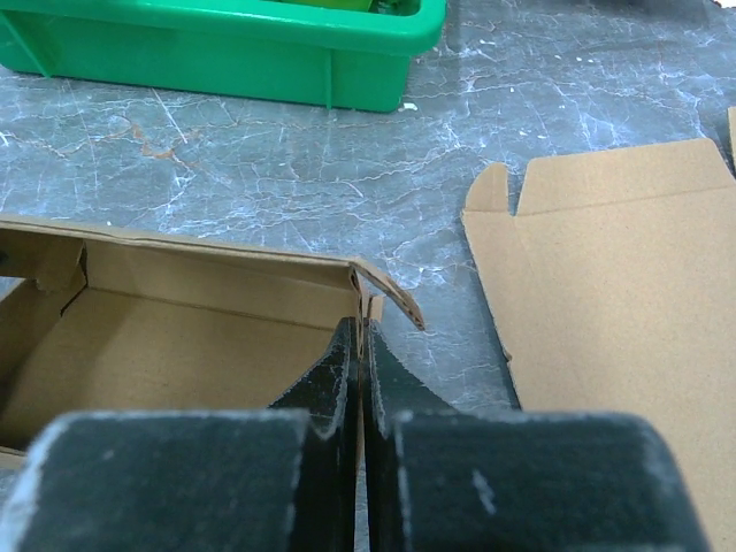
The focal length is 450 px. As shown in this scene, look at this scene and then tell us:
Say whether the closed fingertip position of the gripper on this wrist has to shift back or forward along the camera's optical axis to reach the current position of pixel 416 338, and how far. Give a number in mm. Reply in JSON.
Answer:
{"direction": "forward", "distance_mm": 46}

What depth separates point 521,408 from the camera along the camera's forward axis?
0.182 metres

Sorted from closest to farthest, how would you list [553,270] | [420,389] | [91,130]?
[420,389] → [553,270] → [91,130]

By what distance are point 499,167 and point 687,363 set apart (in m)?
0.121

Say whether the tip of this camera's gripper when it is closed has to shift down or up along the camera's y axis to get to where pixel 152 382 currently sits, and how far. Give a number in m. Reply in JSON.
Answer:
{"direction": "down", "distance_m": 0.023}

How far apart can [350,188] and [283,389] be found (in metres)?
0.152

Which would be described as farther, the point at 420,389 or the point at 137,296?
the point at 137,296

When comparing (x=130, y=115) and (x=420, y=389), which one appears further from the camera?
(x=130, y=115)

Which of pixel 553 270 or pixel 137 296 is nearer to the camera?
pixel 137 296

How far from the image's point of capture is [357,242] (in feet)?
0.700

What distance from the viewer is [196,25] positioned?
0.630 feet

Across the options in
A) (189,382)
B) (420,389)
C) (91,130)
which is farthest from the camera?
(91,130)

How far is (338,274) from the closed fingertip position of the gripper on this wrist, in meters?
0.026

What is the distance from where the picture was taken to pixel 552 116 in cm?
25.5

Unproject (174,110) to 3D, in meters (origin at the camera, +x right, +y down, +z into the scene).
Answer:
(-0.104, -0.090, 0.242)

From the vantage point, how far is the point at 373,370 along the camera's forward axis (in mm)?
101

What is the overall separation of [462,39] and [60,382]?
0.280 meters

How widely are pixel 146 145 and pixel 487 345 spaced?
196 mm

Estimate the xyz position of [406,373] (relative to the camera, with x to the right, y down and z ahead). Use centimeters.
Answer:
(0.9, 2.1, 10.0)

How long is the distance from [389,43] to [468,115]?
0.258ft

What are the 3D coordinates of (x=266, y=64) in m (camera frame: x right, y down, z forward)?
(-0.049, -0.104, 0.219)

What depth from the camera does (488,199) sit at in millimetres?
218

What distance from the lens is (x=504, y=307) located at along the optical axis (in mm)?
196

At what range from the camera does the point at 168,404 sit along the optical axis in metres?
0.170

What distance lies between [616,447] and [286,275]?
150 millimetres

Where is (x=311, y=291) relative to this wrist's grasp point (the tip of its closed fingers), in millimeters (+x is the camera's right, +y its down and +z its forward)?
(-19, -12, 28)

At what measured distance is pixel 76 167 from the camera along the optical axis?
0.223 metres
